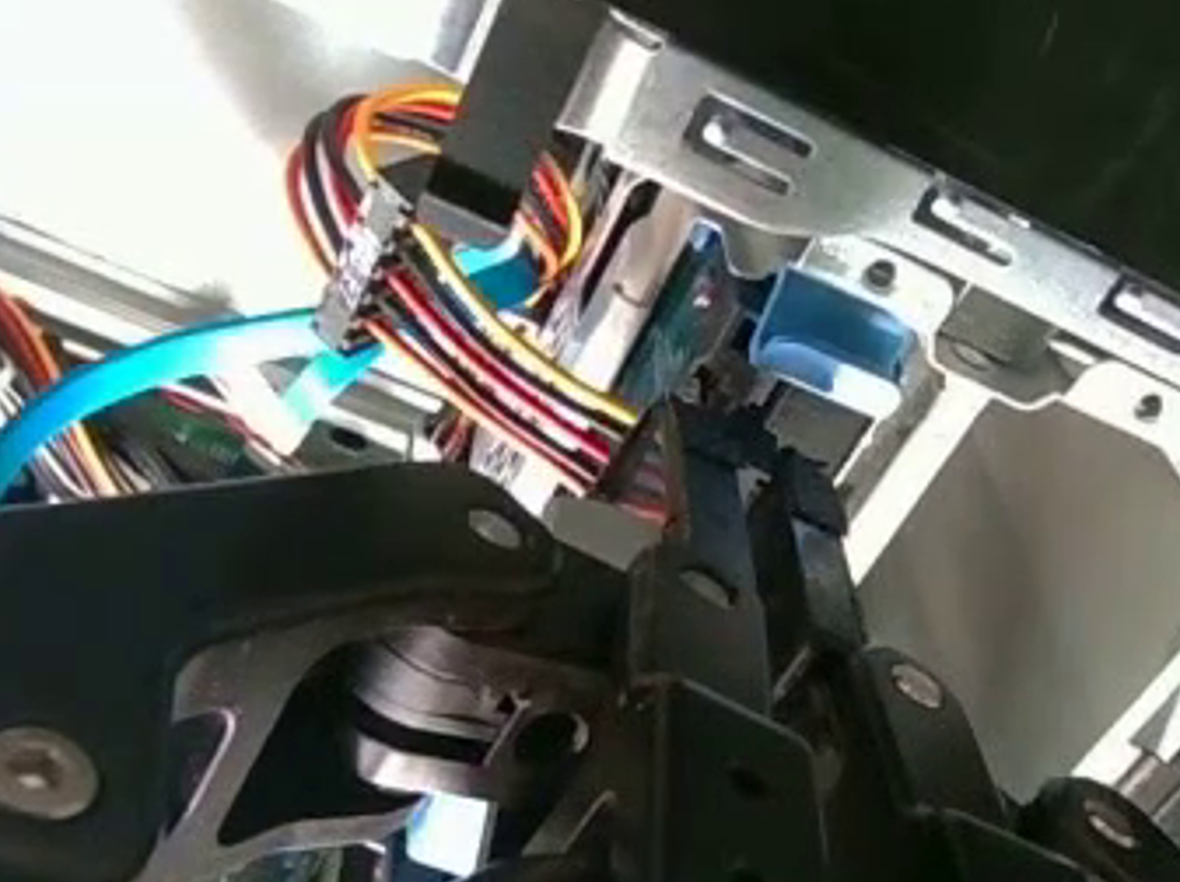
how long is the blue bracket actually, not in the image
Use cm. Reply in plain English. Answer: Lengthwise, the blue bracket comes in at around 1.7 cm.
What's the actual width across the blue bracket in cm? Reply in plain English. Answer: The blue bracket measures 1.2 cm across.
